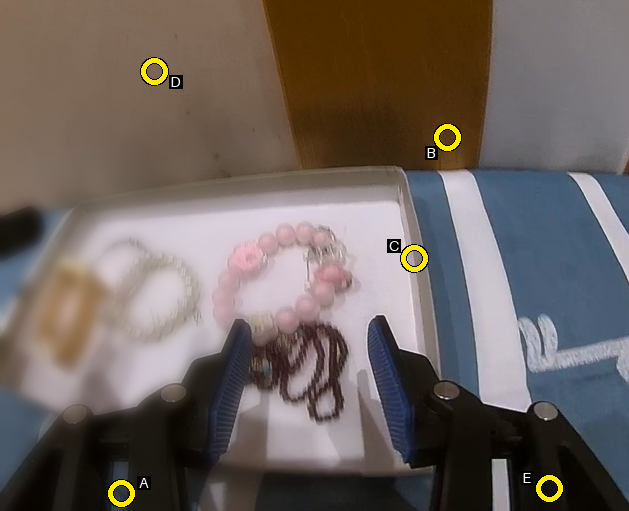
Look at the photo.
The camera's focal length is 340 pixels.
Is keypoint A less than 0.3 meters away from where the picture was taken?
Yes.

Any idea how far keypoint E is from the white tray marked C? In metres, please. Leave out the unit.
0.159

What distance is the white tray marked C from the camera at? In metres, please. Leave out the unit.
0.196

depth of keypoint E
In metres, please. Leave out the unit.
0.043

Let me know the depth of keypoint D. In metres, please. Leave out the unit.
0.247

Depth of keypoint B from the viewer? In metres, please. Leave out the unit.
0.259

